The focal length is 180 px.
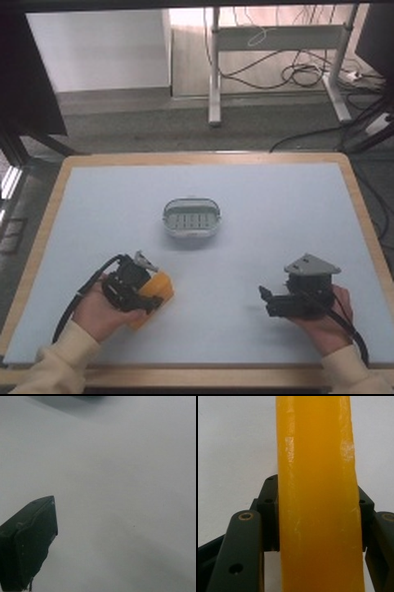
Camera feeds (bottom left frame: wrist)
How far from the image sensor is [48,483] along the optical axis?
0.535ft

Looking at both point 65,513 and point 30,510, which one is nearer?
point 30,510

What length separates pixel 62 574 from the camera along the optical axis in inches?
4.86

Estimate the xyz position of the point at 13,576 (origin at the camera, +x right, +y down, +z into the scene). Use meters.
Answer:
(-0.030, 0.029, 0.066)

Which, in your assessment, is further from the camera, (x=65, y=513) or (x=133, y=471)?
(x=133, y=471)

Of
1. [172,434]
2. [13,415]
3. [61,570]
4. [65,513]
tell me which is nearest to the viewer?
[61,570]

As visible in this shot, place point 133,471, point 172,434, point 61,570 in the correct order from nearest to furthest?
point 61,570 → point 133,471 → point 172,434

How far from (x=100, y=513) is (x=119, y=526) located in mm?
19

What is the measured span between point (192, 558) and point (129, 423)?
6.20 inches

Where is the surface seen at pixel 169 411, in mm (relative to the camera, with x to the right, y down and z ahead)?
(92, -105, 218)

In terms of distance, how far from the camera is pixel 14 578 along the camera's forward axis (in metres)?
0.066

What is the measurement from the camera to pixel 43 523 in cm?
8.2

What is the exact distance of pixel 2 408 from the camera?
8.81 inches

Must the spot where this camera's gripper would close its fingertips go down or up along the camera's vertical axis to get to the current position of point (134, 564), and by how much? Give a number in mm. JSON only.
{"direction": "down", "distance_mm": 44}

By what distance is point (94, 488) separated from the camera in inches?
6.25

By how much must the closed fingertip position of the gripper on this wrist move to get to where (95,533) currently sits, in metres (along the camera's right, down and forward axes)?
(-0.024, 0.024, 0.027)

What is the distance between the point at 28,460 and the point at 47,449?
0.022 metres

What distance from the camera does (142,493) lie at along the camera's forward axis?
0.155m

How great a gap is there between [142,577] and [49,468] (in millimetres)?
123

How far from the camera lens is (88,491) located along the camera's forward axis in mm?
157

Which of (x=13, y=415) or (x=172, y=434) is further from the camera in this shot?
(x=13, y=415)

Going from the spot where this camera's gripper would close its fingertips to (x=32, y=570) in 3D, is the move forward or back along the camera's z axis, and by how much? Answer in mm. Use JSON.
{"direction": "back", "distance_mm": 38}

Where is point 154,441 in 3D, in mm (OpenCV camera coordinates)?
(62, -58, 189)

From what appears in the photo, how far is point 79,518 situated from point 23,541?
7.8 cm

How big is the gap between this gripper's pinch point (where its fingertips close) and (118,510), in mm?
37

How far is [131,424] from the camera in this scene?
20.5 centimetres

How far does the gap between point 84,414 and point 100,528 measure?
14.6cm
